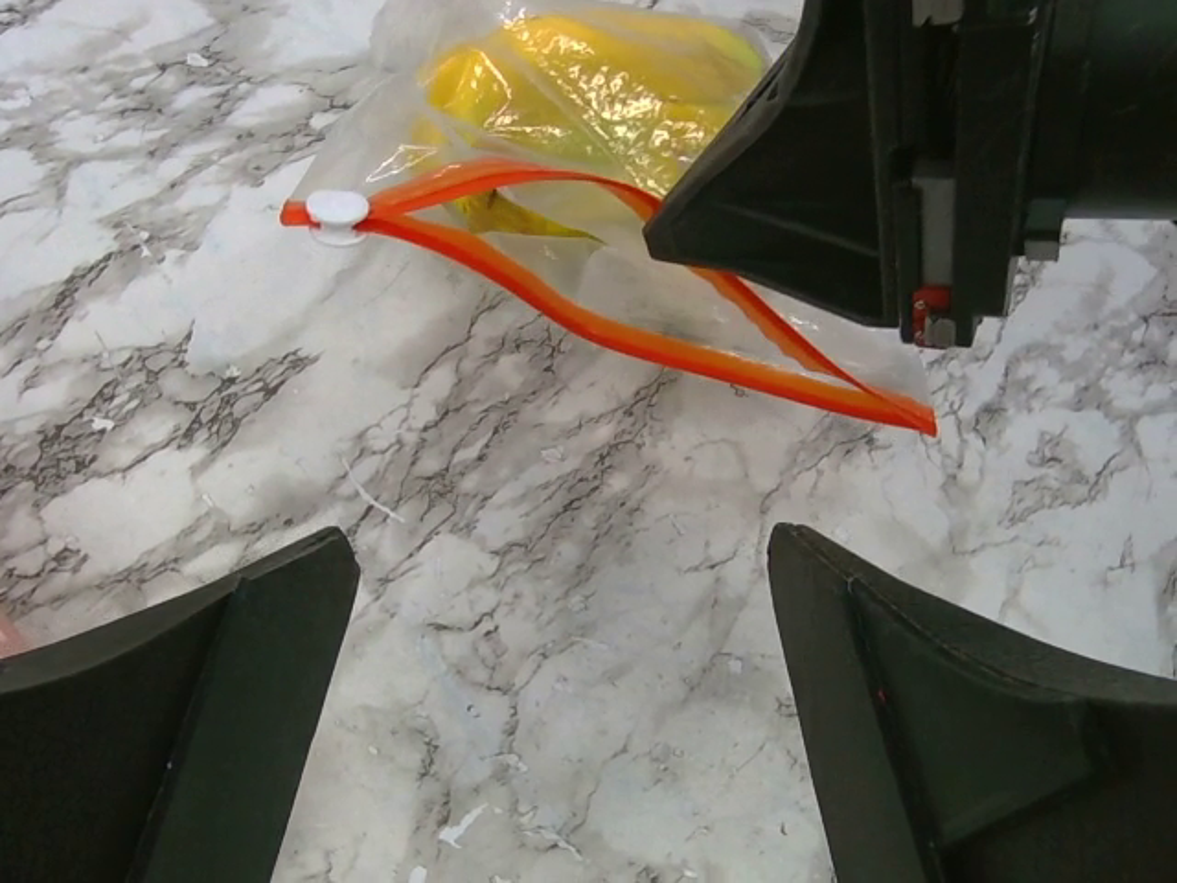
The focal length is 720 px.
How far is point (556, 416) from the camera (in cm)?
33.8
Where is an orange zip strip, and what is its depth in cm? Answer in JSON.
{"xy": [480, 175], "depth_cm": 20.9}
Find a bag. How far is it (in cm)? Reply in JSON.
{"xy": [574, 81], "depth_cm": 28.7}
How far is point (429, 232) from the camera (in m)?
0.20
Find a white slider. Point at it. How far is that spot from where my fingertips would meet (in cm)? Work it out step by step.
Where the fingertips would meet: pixel (560, 541), depth ≈ 14.9 cm
White slider: pixel (337, 210), depth ≈ 18.8 cm
Forward = object depth − fingertip depth = 18.8 − 14.9 = 3.9 cm
Right of the fingertips ≈ -6.0 cm
Down from the fingertips ≈ -8.2 cm
Total distance = √(forward² + right² + down²) = √(3.9² + (-6.0)² + (-8.2)²) = 10.9 cm
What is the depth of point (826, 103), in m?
0.15
